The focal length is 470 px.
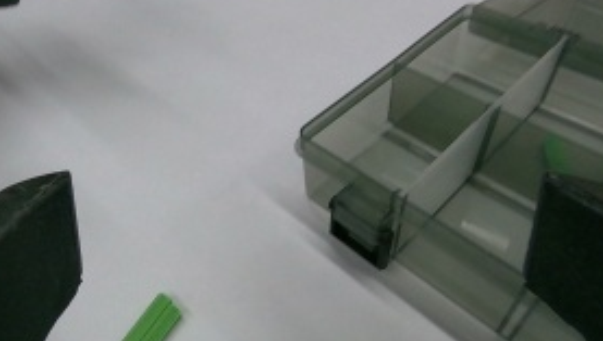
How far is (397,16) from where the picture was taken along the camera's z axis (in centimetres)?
32.1

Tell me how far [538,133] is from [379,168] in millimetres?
68

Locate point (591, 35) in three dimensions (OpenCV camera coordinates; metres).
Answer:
(0.167, -0.079, 0.287)

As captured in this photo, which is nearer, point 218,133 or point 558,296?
point 558,296

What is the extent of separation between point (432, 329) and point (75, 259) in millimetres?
135

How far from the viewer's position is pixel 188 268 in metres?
0.197

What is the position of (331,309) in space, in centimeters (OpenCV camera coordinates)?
(1.1, 5.3, 18.3)

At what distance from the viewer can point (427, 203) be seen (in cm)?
19.2

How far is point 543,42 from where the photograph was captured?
0.774ft

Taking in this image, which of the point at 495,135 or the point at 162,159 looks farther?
the point at 162,159

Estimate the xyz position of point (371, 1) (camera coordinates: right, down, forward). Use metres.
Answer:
(0.048, -0.120, 0.336)

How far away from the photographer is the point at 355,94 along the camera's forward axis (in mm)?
206

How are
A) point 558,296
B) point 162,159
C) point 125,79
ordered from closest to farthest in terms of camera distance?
point 558,296, point 162,159, point 125,79

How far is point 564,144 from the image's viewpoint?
0.184 metres

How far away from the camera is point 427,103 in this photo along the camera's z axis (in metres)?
0.220

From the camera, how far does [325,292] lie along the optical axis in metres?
0.188

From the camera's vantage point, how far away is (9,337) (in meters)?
0.065

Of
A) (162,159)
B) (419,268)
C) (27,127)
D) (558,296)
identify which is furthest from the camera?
(27,127)

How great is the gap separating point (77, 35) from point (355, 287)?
27.4cm

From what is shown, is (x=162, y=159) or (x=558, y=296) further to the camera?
(x=162, y=159)

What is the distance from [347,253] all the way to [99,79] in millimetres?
198

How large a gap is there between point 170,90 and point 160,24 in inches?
3.15

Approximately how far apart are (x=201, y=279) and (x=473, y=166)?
12.8cm
